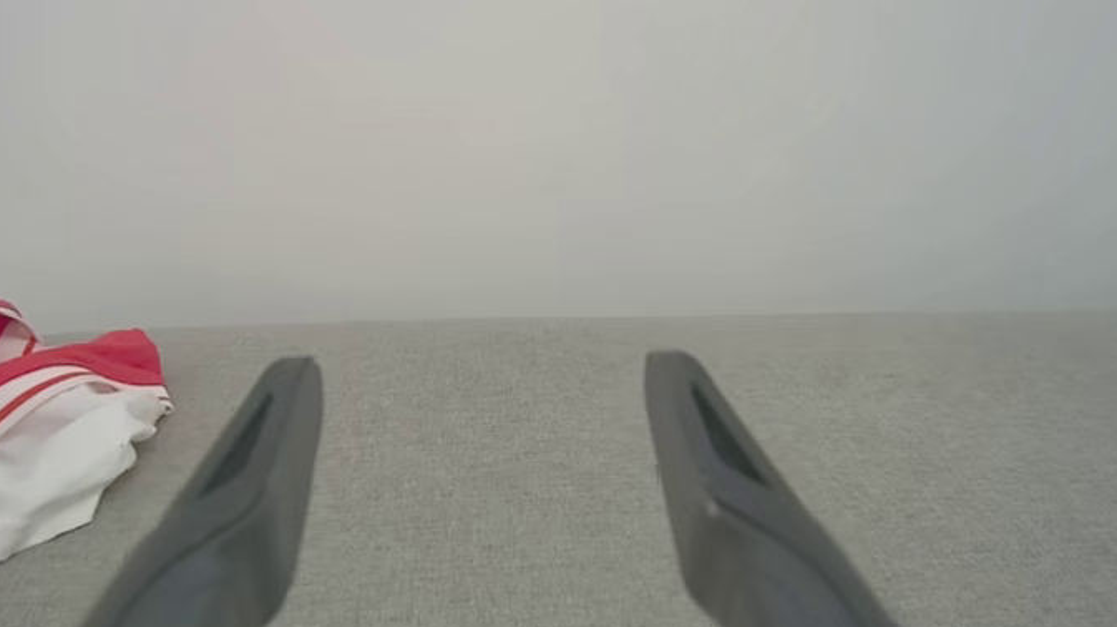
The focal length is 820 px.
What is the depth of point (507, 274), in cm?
65.3
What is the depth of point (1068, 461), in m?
0.34
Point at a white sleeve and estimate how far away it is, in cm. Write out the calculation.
Position in the image: (9, 495)
Edge pixels: (17, 422), (83, 525)
Span in pixels = sqrt((83 - 17)**2 + (525 - 422)**2) = 122 px
Real span ~ 5.1 cm
Depth = focal length * real span / span in pixels = 820 * 5.1 / 122 = 34.3 cm
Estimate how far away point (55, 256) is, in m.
0.61
